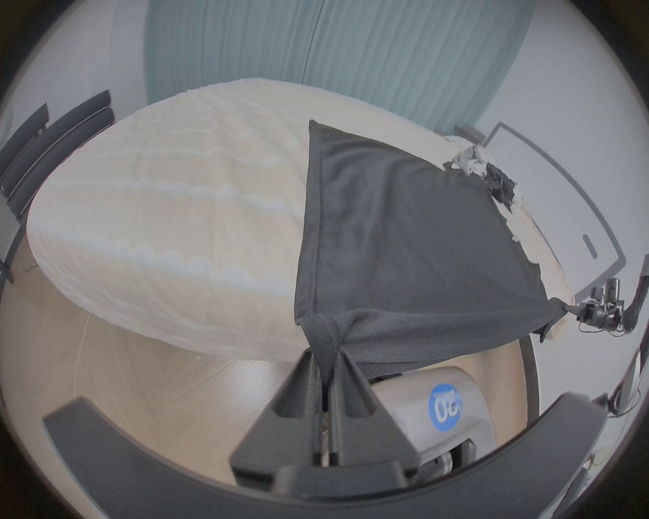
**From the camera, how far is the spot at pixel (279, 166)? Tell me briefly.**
Around 19.4 cm.

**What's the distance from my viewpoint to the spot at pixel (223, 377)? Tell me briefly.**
37.9 cm from the camera.

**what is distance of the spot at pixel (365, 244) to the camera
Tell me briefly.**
About 15.9 cm from the camera.

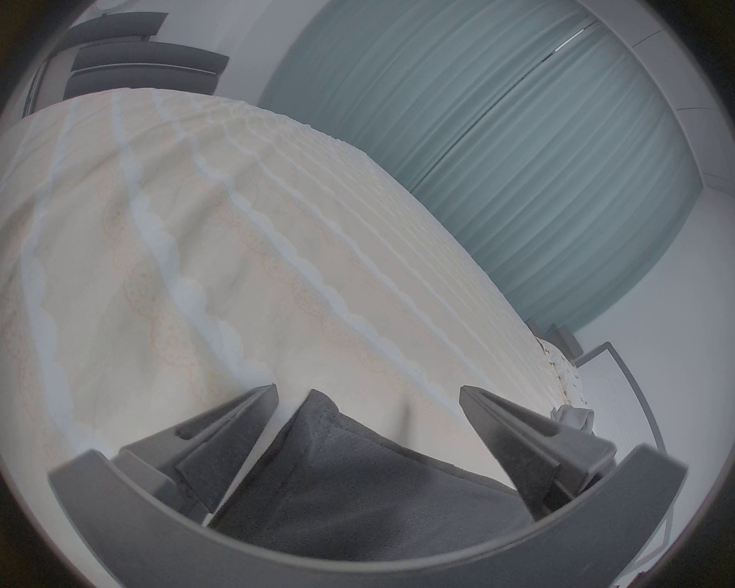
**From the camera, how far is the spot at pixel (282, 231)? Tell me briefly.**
Around 15.2 cm.

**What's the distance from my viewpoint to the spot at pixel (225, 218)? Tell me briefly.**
11.9 cm from the camera.

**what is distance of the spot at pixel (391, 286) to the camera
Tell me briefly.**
About 20.9 cm from the camera.

